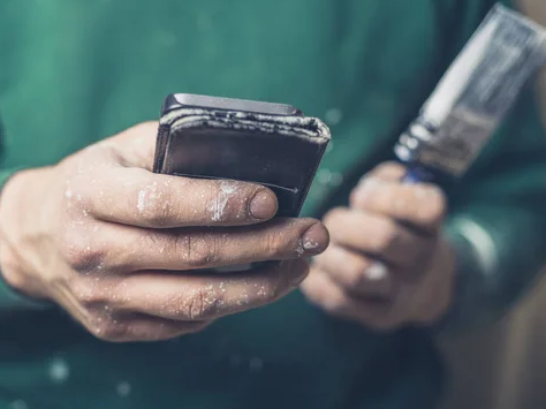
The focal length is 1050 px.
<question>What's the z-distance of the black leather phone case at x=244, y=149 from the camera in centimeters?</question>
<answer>49.9cm</answer>
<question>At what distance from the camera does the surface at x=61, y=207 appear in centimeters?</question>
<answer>55.8cm</answer>
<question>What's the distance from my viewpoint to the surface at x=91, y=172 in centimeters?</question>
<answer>54.1cm</answer>
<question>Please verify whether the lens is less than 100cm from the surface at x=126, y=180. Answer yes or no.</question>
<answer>Yes</answer>
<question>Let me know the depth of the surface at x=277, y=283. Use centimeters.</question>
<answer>55.8cm</answer>
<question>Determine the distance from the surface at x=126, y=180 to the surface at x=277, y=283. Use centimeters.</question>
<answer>10.1cm</answer>
